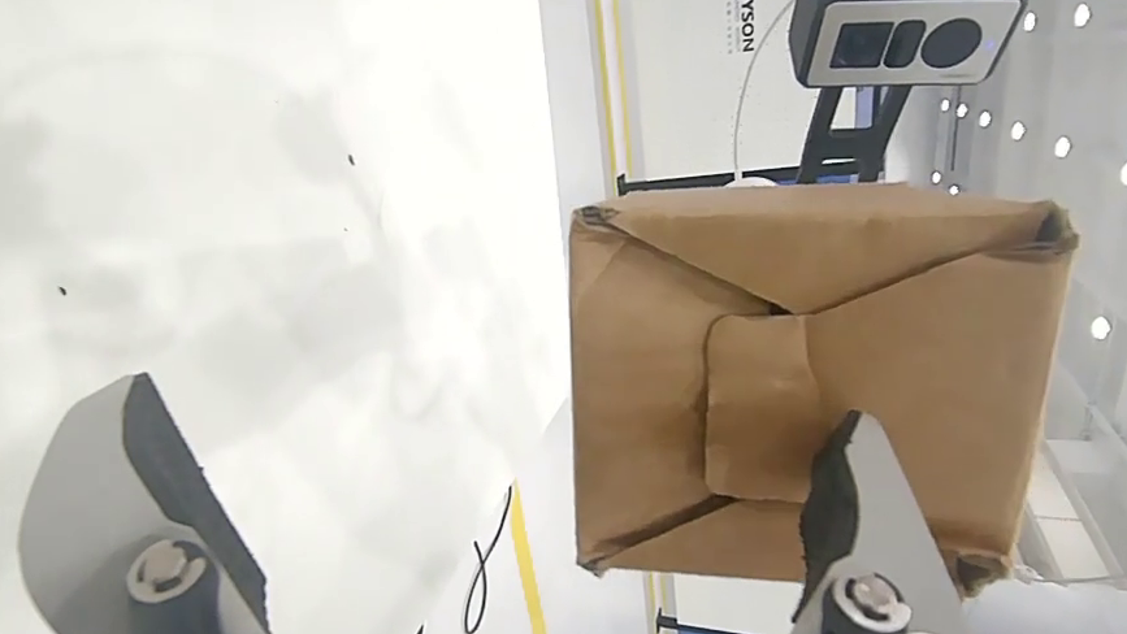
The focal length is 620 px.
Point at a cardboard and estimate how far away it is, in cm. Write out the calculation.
Position in the image: (731, 321)
Endpoints: (573, 369), (1046, 392)
Apparent span = √((1046 - 573)² + (392 - 369)²) = 474 px
Actual span ≈ 8.7 cm
Distance = focal length · actual span / apparent span = 620 · 8.7 / 474 = 11.4 cm
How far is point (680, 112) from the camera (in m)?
2.844
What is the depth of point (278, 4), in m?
0.308
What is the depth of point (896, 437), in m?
0.120
